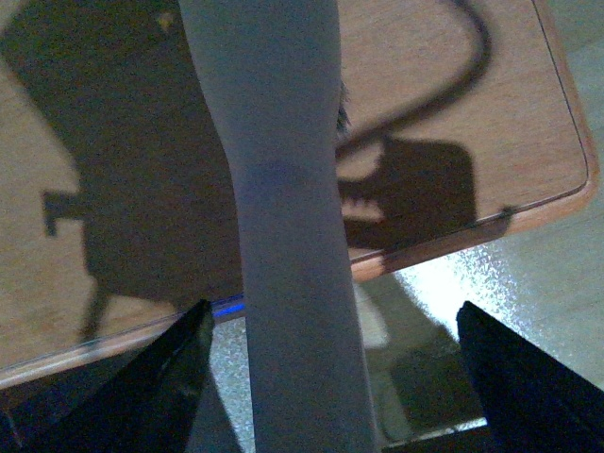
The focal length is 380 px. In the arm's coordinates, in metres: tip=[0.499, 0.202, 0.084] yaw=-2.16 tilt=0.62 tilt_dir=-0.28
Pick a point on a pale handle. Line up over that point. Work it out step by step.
Pale handle: at (293, 237)
Where the gripper would land: (331, 315)
Offset right in the picture: about -0.008 m
Offset up in the picture: about 0.020 m
Picture right, in the arm's axes = (cos(yaw), sin(yaw)) = (cos(-2.16), sin(-2.16)) = (-0.556, -0.831)
Picture up, in the arm's axes = (-sin(yaw), cos(yaw)) = (0.831, -0.556)
Move = offset right * picture right + offset up * picture up = -0.008 * (-0.556, -0.831) + 0.020 * (0.831, -0.556) = (0.021, -0.004) m
Target = tip + move = (0.499, 0.202) + (0.021, -0.004) = (0.520, 0.198) m
Distance to move = sqrt(0.021^2 + (-0.004)^2) = 0.021 m
Already lined up (within 0.02 m)? 0.021 >= 0.02, so no
